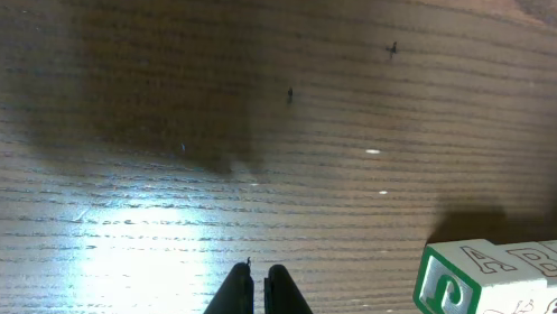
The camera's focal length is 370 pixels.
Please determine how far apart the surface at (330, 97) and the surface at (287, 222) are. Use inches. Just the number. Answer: 1.8
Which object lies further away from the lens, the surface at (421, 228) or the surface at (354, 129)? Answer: surface at (421, 228)
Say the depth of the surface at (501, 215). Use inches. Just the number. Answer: 6.5
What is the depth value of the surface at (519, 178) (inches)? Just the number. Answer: 6.4
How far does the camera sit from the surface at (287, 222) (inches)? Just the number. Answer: 5.2
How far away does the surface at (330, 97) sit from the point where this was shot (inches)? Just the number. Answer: 4.8
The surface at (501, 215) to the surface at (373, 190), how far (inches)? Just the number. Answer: 2.7
